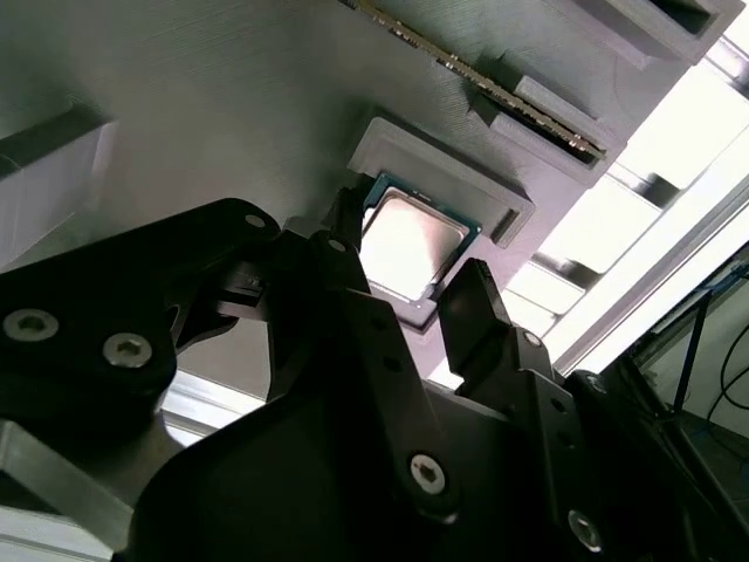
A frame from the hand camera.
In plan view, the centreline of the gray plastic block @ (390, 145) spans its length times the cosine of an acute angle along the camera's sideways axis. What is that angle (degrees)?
About 28 degrees.
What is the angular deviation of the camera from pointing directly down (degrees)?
About 34 degrees.
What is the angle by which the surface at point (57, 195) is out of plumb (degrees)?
About 0 degrees.
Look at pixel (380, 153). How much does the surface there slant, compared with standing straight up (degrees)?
About 80 degrees.
